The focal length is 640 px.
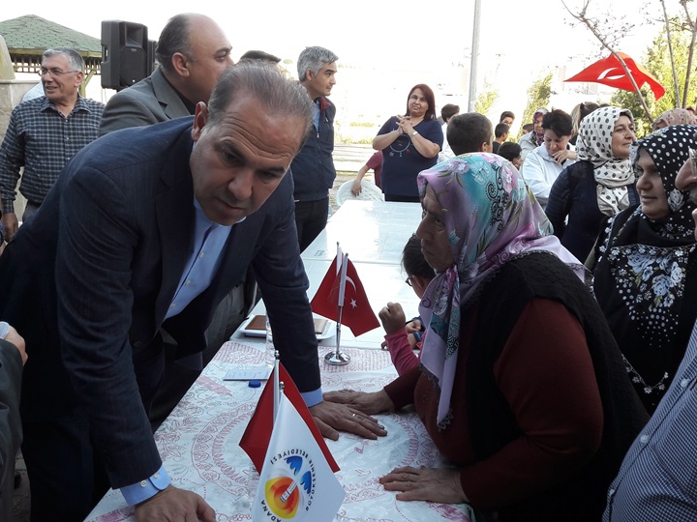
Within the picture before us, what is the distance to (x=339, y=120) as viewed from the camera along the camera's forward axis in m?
26.7

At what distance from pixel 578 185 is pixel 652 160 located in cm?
146

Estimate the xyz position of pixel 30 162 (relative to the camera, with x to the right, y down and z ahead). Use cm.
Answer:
(-223, -69, 447)

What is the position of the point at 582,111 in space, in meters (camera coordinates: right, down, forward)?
(2.21, -1.42, 6.03)

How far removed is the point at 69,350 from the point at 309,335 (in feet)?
2.26

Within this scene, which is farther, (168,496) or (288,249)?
(288,249)

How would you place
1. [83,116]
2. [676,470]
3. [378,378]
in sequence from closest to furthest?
[676,470]
[378,378]
[83,116]

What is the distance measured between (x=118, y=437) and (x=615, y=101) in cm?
1848

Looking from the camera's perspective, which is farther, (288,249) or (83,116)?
(83,116)

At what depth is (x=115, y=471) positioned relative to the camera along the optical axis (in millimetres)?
1309

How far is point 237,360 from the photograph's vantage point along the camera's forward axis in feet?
7.27

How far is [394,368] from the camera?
2220 millimetres

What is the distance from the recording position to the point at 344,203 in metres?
6.23

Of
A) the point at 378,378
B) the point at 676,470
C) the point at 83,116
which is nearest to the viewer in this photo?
the point at 676,470

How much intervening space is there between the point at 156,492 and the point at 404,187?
17.0ft

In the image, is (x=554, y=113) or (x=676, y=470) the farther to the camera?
(x=554, y=113)

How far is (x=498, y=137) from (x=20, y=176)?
6.69m

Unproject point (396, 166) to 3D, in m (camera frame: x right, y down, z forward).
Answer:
(0.47, -0.92, 6.20)

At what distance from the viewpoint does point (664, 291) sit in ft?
7.06

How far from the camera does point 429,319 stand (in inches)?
70.7

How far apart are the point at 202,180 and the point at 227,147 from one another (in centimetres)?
12

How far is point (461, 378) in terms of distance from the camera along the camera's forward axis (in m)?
1.59

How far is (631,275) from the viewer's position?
2301 millimetres
